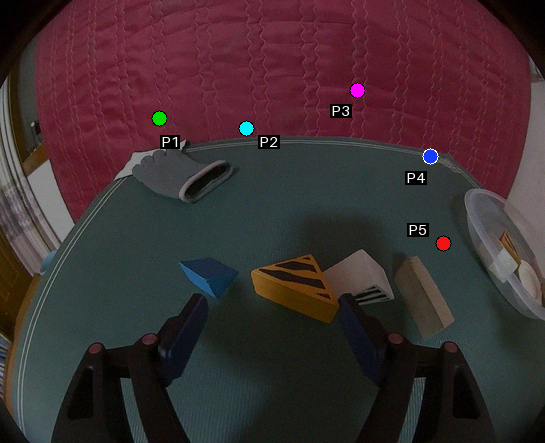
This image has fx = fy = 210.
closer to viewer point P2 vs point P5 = point P5
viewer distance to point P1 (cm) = 34.1
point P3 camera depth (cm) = 31.5
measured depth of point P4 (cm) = 33.8
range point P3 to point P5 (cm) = 33.0
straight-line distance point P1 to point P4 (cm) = 58.7
